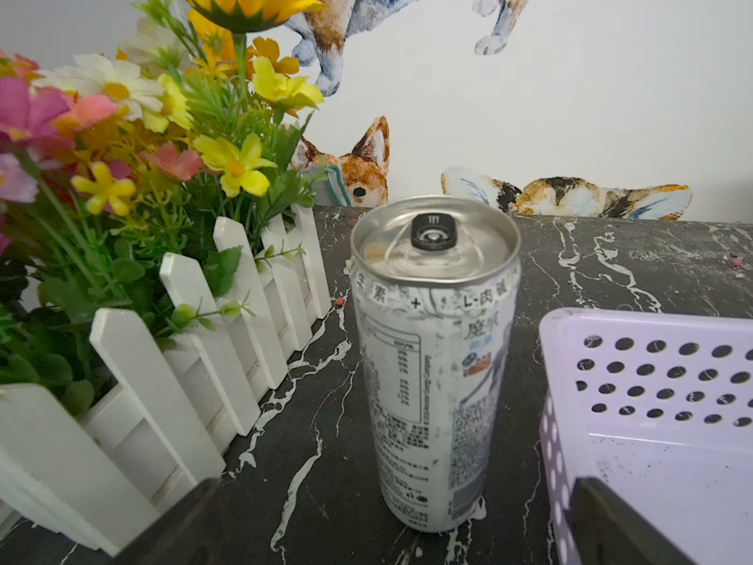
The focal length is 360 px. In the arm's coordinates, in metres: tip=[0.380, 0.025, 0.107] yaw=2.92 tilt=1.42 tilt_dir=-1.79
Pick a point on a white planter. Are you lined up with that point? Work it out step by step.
White planter: at (93, 476)
Where the gripper would land if it went straight down: below the picture
Offset right in the picture ≈ -0.120 m
Offset up in the picture ≈ 0.026 m
Picture right, in the arm's axes = (cos(yaw), sin(yaw)) = (cos(2.92), sin(2.92)) = (-0.976, 0.220)
Picture up, in the arm's axes = (-sin(yaw), cos(yaw)) = (-0.220, -0.976)
Move = offset right × picture right + offset up × picture up = -0.120 × (-0.976, 0.220) + 0.026 × (-0.220, -0.976) = (0.111, -0.052) m
Target = tip + move = (0.380, 0.025) + (0.111, -0.052) = (0.491, -0.027) m
Distance to move = √(0.111² + (-0.052)²) = 0.123 m
Lined up (within 0.02 m)? 0.123 ≥ 0.02, so no
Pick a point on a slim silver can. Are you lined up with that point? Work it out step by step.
Slim silver can: at (437, 266)
Where the gripper would land if it went straight down: below the picture
Offset right in the picture ≈ 0.012 m
Offset up in the picture ≈ 0.043 m
Picture right, in the arm's axes = (cos(yaw), sin(yaw)) = (cos(2.92), sin(2.92)) = (-0.976, 0.220)
Picture up, in the arm's axes = (-sin(yaw), cos(yaw)) = (-0.220, -0.976)
Move = offset right × picture right + offset up × picture up = 0.012 × (-0.976, 0.220) + 0.043 × (-0.220, -0.976) = (-0.021, -0.039) m
Target = tip + move = (0.380, 0.025) + (-0.021, -0.039) = (0.359, -0.014) m
Distance to move = √((-0.021)² + (-0.039)²) = 0.044 m
Lined up (within 0.02 m)? 0.044 ≥ 0.02, so no
